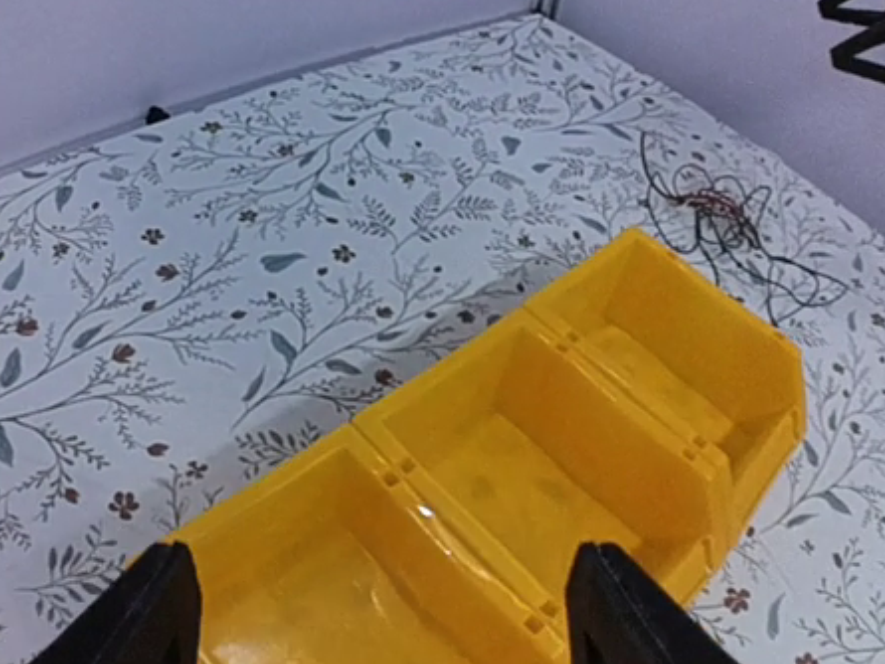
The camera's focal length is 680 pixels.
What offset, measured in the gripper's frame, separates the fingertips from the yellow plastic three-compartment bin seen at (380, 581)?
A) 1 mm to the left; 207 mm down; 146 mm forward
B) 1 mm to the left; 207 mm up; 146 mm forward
A
